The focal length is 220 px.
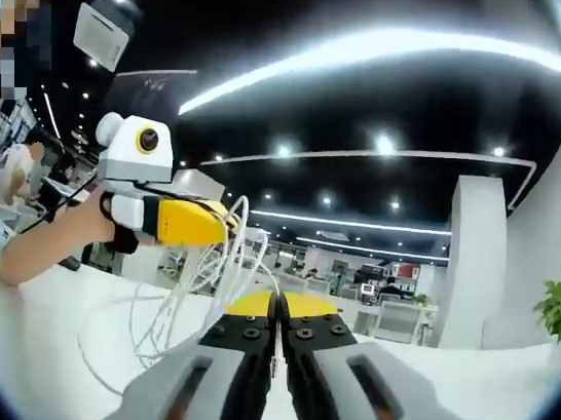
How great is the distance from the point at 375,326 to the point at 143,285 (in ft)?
6.573

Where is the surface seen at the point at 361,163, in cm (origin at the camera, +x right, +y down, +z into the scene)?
(126.6, -71.5, 318.5)

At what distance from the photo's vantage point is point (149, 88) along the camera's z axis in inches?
29.94

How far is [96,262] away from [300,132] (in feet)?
10.083

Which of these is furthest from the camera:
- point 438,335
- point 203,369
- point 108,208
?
point 438,335

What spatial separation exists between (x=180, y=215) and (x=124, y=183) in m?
0.093

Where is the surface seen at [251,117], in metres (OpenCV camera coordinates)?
(-0.435, -1.373, 3.004)

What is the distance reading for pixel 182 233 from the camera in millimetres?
120

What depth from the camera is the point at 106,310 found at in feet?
0.990

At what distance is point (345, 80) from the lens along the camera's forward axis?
1957mm

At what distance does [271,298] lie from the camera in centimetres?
10.6

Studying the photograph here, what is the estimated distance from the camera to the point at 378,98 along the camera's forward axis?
1.995m

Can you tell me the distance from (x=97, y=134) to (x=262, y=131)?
329.3cm

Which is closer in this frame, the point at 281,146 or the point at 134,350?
the point at 134,350

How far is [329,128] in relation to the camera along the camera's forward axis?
273.7cm

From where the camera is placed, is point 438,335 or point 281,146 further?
point 281,146

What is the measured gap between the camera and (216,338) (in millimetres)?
69

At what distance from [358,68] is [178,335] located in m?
2.411

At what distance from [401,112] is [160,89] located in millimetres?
2373

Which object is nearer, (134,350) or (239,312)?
(239,312)

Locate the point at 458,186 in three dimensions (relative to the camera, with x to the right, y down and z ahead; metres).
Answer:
(2.318, -0.271, 2.105)

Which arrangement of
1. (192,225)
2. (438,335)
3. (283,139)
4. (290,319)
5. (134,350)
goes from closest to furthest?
1. (290,319)
2. (192,225)
3. (134,350)
4. (438,335)
5. (283,139)

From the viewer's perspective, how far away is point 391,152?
7.802 feet
